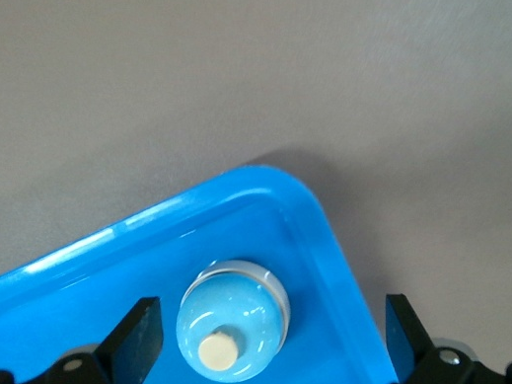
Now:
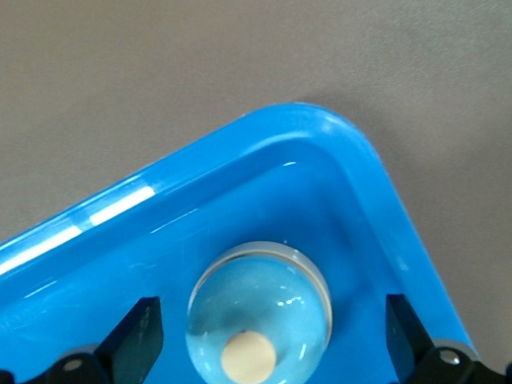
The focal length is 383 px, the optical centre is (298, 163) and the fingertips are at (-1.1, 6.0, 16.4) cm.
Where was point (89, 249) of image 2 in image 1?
[112, 256]
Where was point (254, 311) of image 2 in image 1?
[226, 317]
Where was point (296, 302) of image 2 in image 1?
[258, 311]
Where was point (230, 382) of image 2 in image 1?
[206, 368]
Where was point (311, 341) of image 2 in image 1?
[268, 339]
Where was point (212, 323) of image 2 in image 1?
[194, 324]
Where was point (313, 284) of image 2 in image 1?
[274, 297]
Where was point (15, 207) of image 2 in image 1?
[52, 221]
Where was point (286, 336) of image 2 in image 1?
[249, 335]
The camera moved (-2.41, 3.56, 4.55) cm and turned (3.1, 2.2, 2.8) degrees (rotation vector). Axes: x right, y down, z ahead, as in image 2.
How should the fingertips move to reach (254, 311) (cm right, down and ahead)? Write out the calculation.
Same point in image 1: (226, 317)
Lens distortion: small
Without the rotation = (226, 317) rotated by (-3.1, -2.2, -2.8) degrees = (217, 347)
Disparity in x = 217 − 254 = -37 px
Pixels from centre = 217 − 298 = -81 px
Depth = (focal length × move right − pixels from centre × move ahead) / disparity = (383 × (-2.41) − (-81) × 4.55) / (-37) = (-923.03 − (-368.55)) / (-37) = -554.48 / (-37) = 15.0 cm
Right of the camera = (x − centre x) × depth / focal length = (254 − 298) × 15.0 / 383 = -1.7 cm
Down from the camera = (y − centre y) × depth / focal length = (311 − 163) × 15.0 / 383 = 5.8 cm
Offset = (right, down, depth) − fingertips = (-1.7, 5.8, 15.0) − (-1.1, 6.0, 16.4) = (-0.6, -0.2, -1.4) cm
Between the fingers? yes
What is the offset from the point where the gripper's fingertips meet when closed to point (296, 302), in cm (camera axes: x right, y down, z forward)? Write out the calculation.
Same point in image 1: (258, 311)
Lens distortion: small
Without the rotation = (258, 311) rotated by (-3.1, -2.2, -2.8) degrees = (250, 338)
Disparity in x = 250 − 296 = -46 px
Pixels from centre = 250 − 298 = -48 px
Depth = (focal length × move right − pixels from centre × move ahead) / disparity = (383 × (-2.41) − (-48) × 4.55) / (-46) = (-923.03 − (-218.4)) / (-46) = -704.63 / (-46) = 15.3 cm
Right of the camera = (x − centre x) × depth / focal length = (296 − 298) × 15.3 / 383 = -0.1 cm
Down from the camera = (y − centre y) × depth / focal length = (302 − 163) × 15.3 / 383 = 5.6 cm
Offset = (right, down, depth) − fingertips = (-0.1, 5.6, 15.3) − (-1.1, 6.0, 16.4) = (1.0, -0.4, -1.1) cm
Between the fingers? yes
